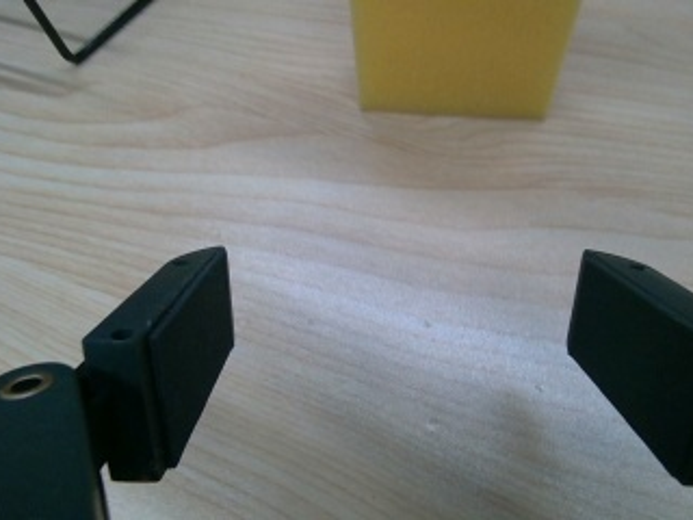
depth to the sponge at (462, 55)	15.3 cm
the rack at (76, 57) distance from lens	21.5 cm
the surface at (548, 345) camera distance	12.8 cm
